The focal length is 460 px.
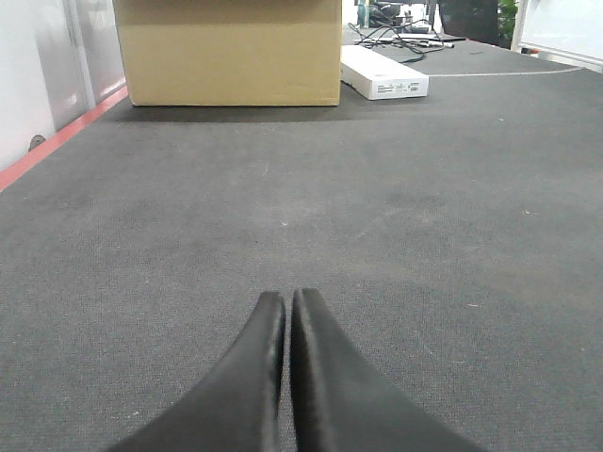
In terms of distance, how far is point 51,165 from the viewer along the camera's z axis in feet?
2.29

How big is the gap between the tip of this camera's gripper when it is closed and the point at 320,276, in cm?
30.7

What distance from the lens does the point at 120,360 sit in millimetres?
334

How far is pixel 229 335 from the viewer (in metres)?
0.35

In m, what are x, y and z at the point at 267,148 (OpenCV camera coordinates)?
(-0.037, -0.093, 0.757)

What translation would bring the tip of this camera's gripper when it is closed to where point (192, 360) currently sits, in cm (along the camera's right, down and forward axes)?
(-7.0, 8.1, 21.3)

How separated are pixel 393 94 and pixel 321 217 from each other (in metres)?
0.61

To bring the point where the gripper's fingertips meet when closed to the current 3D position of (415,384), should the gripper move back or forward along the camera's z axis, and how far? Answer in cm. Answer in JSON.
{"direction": "forward", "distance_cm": 19.0}

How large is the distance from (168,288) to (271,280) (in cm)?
9.1

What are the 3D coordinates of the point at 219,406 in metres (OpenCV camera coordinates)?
(-0.010, 0.029, 0.068)

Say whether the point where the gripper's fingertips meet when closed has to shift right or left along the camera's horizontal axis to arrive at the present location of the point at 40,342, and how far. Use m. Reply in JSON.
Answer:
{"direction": "left", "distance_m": 0.187}

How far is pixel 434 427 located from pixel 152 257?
42.2 centimetres

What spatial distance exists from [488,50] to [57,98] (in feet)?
4.87

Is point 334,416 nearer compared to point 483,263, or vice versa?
point 334,416

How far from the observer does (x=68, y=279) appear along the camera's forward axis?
16.77 inches

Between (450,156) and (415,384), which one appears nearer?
(415,384)

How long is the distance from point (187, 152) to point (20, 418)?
0.51 m

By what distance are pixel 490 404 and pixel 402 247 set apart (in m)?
0.19

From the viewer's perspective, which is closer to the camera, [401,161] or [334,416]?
[334,416]

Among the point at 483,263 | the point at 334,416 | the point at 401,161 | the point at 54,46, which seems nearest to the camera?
the point at 334,416

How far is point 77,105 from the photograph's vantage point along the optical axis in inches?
39.88

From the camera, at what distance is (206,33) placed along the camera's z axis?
0.93 m

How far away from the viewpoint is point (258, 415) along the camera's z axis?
65 mm

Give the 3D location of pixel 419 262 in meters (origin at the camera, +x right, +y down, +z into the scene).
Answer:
(0.123, 0.054, 0.442)

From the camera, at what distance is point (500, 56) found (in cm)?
158.6

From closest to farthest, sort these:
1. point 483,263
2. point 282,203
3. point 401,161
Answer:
point 483,263 < point 282,203 < point 401,161

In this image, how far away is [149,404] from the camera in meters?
0.30
